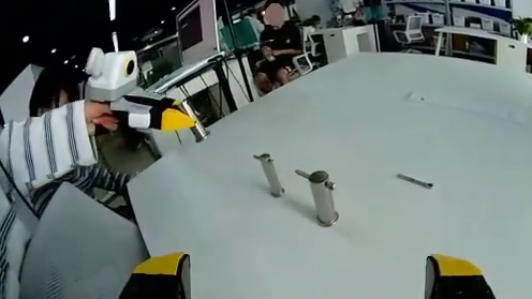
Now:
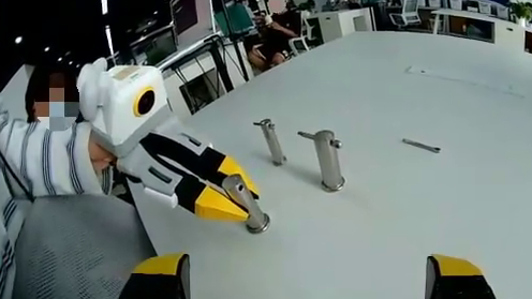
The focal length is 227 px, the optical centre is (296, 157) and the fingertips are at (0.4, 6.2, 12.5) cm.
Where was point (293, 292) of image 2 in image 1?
out of view
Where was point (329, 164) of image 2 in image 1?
[324, 202]
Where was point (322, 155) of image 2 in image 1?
[317, 194]
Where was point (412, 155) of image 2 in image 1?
[405, 190]
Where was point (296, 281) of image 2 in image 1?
out of view
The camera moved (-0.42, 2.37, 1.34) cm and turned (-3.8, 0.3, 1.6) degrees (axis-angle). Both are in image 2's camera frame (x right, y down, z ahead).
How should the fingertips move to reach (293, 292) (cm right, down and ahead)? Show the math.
Match in image 1: out of view, so can't triangulate
Estimated depth ~ 16.0 cm
Right of the camera ~ -0.3 cm
Down from the camera ~ 10.8 cm
Offset = (right, down, depth) - fingertips = (-0.3, 10.8, 16.0) - (0.4, 6.2, 12.5) = (-0.7, 4.6, 3.5) cm
Between the fingers? no
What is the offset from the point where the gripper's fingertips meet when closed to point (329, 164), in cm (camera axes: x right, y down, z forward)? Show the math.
Match in image 1: (324, 202)
Lens distortion: small
Corrected for the turn = (324, 202) rotated by (3.8, -0.3, -1.6) degrees = (324, 186)
Shift in y = 186 - 164 = 22 px
Pixels from centre = 186 - 157 = 29 px
Depth = (focal length * move down - pixels from centre * move ahead) / shift = (227 * 2.37 - 29 * 1.34) / 22 = (537.99 - 38.86) / 22 = 499.13 / 22 = 22.7 cm
Right of the camera = (x - centre x) * depth / focal length = (329 - 296) * 22.7 / 227 = 3.3 cm
Down from the camera = (y - centre y) * depth / focal length = (164 - 157) * 22.7 / 227 = 0.7 cm
Offset = (right, down, depth) - fingertips = (3.3, 0.7, 22.7) - (0.4, 6.2, 12.5) = (2.9, -5.5, 10.2) cm
Between the fingers? no
